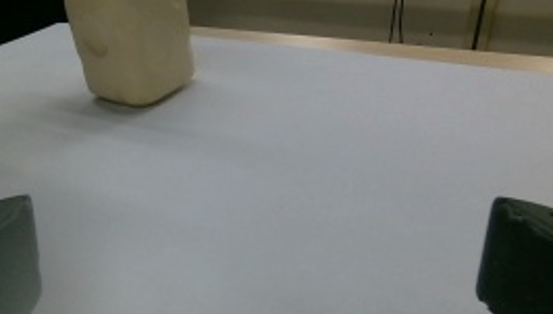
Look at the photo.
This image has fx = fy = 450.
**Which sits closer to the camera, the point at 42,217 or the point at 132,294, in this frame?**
The point at 132,294.

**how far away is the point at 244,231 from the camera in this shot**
23.9 cm.

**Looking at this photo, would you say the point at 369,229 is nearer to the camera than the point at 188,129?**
Yes.

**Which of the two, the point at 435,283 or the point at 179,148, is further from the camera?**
The point at 179,148.

